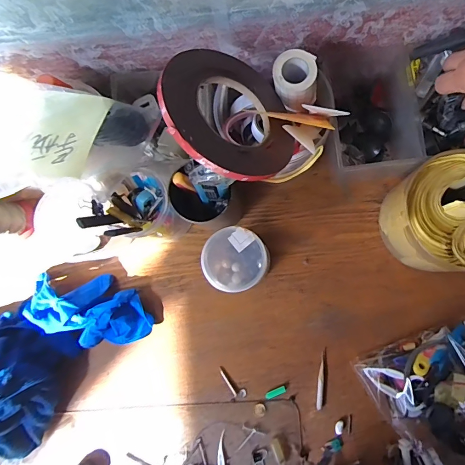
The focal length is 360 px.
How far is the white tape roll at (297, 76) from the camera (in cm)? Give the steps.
Opposite edges: (294, 48), (294, 111)
Actual span parallel to the image plane ≈ 6.6 cm
Span in pixels = 111 − 48 = 63 px
Depth = focal length × actual span / span in pixels = 360 × 6.6 / 63 = 37.7 cm
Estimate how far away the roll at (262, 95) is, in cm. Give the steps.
Opposite edges: (160, 108), (284, 108)
Actual span parallel to the image plane ≈ 11.5 cm
Span in pixels = 284 − 160 = 124 px
Depth = focal length × actual span / span in pixels = 360 × 11.5 / 124 = 33.4 cm
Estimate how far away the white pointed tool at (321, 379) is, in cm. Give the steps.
Opposite edges: (324, 348), (319, 410)
Actual span parallel to the image plane ≈ 7.6 cm
Span in pixels = √((324 − 319)² + (410 − 348)²) = 62 px
Depth = focal length × actual span / span in pixels = 360 × 7.6 / 62 = 44.1 cm
